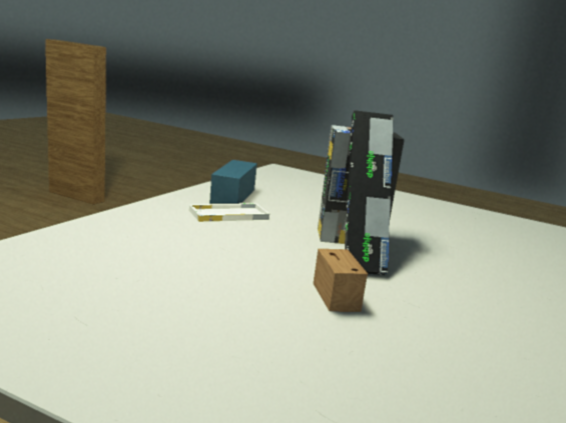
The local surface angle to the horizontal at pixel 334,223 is 90°.
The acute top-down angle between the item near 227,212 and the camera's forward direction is 64°.
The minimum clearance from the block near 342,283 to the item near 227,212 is 10.3 inches.
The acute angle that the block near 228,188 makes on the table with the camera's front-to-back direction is 8°.
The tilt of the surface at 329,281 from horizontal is 89°.
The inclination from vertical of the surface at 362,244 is 34°.
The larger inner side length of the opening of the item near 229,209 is 4.7 inches.
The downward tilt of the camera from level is 16°.
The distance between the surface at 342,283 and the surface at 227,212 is 14.8 inches.
